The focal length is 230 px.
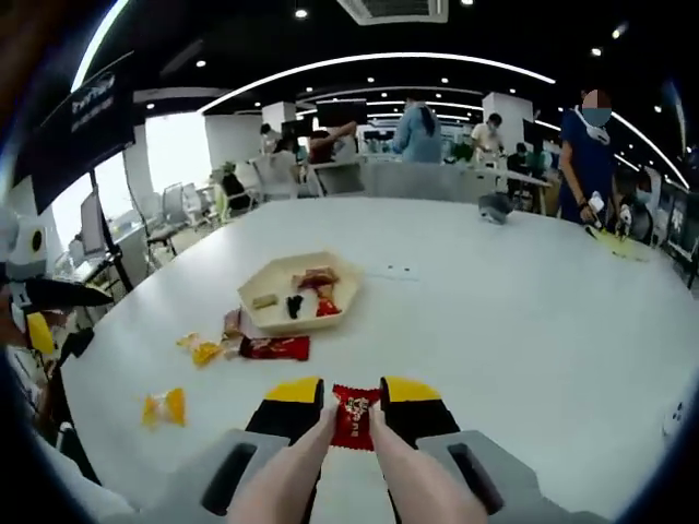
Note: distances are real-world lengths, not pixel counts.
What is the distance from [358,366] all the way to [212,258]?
527 millimetres

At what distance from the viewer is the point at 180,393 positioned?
0.207 meters

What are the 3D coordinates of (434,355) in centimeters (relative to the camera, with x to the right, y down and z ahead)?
(10.1, 10.6, 26.3)

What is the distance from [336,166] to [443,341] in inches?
66.63

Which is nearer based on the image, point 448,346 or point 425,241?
point 448,346

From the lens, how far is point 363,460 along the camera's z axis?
0.160 meters

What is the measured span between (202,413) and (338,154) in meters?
1.734

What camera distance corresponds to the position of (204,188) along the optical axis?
3.513 m

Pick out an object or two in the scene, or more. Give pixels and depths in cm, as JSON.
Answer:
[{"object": "round white table", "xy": [525, 317], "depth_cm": 29.1}, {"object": "cream hexagonal tray", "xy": [262, 286], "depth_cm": 40.0}, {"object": "small red candy packet", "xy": [353, 417], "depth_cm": 10.0}]

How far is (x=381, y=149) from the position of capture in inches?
233.41

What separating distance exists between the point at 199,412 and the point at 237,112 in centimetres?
704.7

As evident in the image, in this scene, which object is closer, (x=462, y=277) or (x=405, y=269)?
(x=462, y=277)

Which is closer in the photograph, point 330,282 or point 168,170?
point 330,282

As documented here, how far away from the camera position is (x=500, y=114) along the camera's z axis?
346.1 centimetres

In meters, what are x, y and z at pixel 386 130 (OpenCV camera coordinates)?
(0.923, -3.991, 5.667)

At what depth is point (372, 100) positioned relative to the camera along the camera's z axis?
535.7cm

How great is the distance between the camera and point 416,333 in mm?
299

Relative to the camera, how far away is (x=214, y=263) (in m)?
0.535
